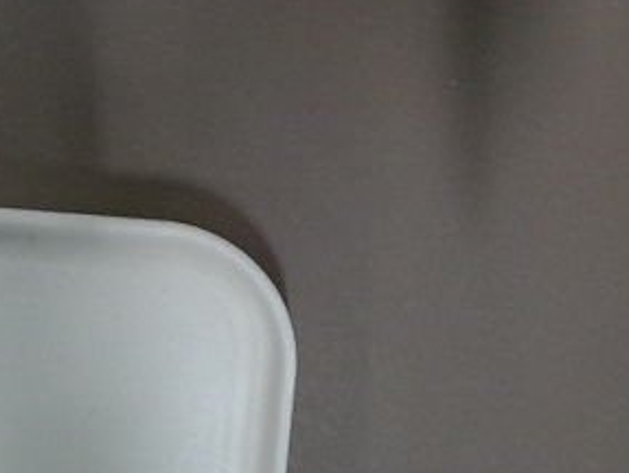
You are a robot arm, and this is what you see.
<question>Give me the depth of the spot at pixel [292, 314].
(A) 0.257 m
(B) 0.472 m
(C) 0.865 m</question>
<answer>(A) 0.257 m</answer>
<question>Distance from the spot at pixel [279, 88] to the spot at pixel [603, 423]?
(A) 0.123 m
(B) 0.063 m</question>
<answer>(A) 0.123 m</answer>
<question>How far does the spot at pixel [551, 119] lie from the point of view of this shot?
(A) 0.254 m
(B) 0.166 m</question>
<answer>(A) 0.254 m</answer>
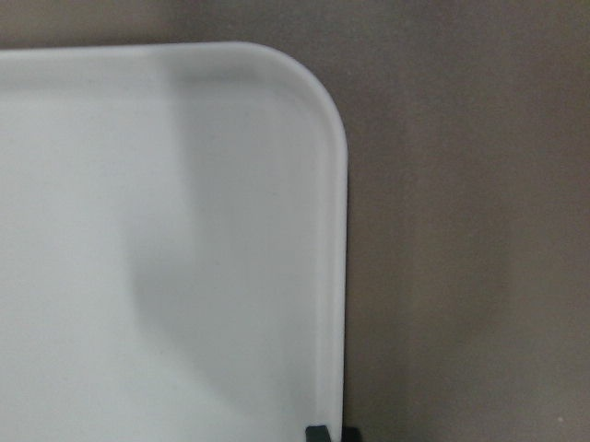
<question>Give me the depth of the spot at pixel [441, 245].
(A) 0.141 m
(B) 0.214 m
(C) 0.326 m</question>
<answer>(A) 0.141 m</answer>
<question>Distance from the spot at pixel [417, 226] to the spot at pixel [441, 245]?</question>
<answer>0.010 m</answer>
<question>How far does the spot at pixel [417, 226] lie from the point of view of this shot?
(A) 0.037 m
(B) 0.090 m
(C) 0.058 m
(D) 0.141 m</question>
<answer>(D) 0.141 m</answer>
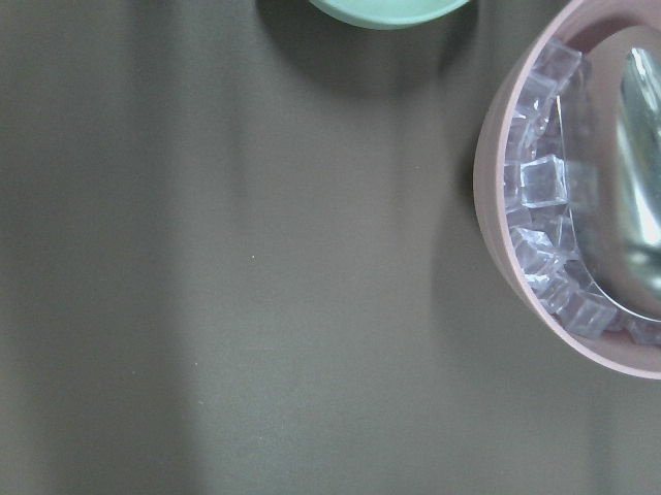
<question>Give me the depth of the spot at pixel [155, 66].
(A) 0.273 m
(B) 0.161 m</question>
<answer>(A) 0.273 m</answer>
<question>Distance from the spot at pixel [82, 217] to the spot at pixel [128, 119]?
(A) 0.063 m
(B) 0.039 m</question>
<answer>(A) 0.063 m</answer>
<question>How far does the spot at pixel [128, 119] lie from the point of view of this shot?
(A) 0.274 m
(B) 0.138 m</question>
<answer>(A) 0.274 m</answer>
